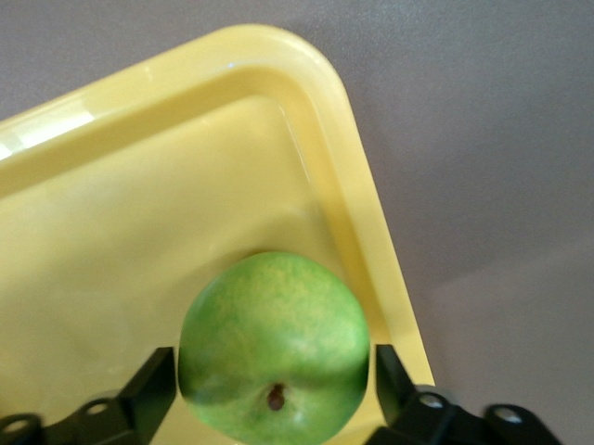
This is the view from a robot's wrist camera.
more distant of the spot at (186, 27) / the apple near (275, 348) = The spot at (186, 27).
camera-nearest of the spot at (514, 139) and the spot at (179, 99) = The spot at (179, 99).
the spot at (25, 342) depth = 19.2 cm.
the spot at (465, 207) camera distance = 18.9 cm.
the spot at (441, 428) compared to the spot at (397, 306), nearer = The spot at (441, 428).
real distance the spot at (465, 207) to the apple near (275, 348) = 12.6 cm.
